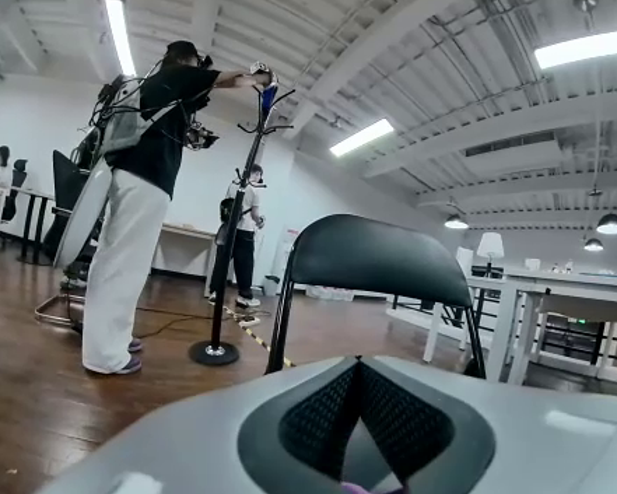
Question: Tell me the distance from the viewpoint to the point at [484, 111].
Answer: 1897 millimetres.

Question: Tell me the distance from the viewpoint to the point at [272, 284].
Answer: 3370 millimetres.

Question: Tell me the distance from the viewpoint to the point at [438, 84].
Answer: 1872 millimetres.

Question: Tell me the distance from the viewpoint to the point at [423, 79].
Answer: 1891 millimetres.

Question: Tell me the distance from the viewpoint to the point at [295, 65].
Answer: 2225 millimetres.

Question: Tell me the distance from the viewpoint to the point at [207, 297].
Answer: 2457 millimetres.

